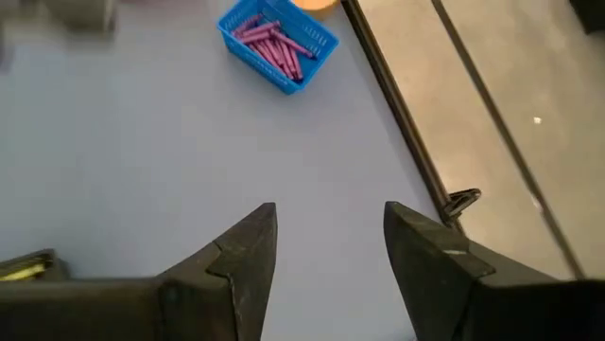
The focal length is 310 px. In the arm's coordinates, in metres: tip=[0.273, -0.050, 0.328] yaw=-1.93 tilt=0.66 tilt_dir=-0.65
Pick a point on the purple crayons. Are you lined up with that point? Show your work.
Purple crayons: at (275, 41)
Where the gripper would land if lowered straight down: (258, 245)
Error right in the image ~ 0.014 m
Error up in the image ~ 0.319 m
Image right, in the arm's axes = (cos(yaw), sin(yaw)) = (cos(-1.93), sin(-1.93)) = (-0.352, -0.936)
Image up, in the arm's axes = (-sin(yaw), cos(yaw)) = (0.936, -0.352)
Move = error right * image right + error up * image up = 0.014 * (-0.352, -0.936) + 0.319 * (0.936, -0.352) = (0.294, -0.125) m
New position = tip + move = (0.273, -0.050) + (0.294, -0.125) = (0.567, -0.175) m
Distance to move = sqrt(0.294**2 + (-0.125)**2) = 0.319 m
Lined up (within 0.02 m)? 0.319 >= 0.02, so no
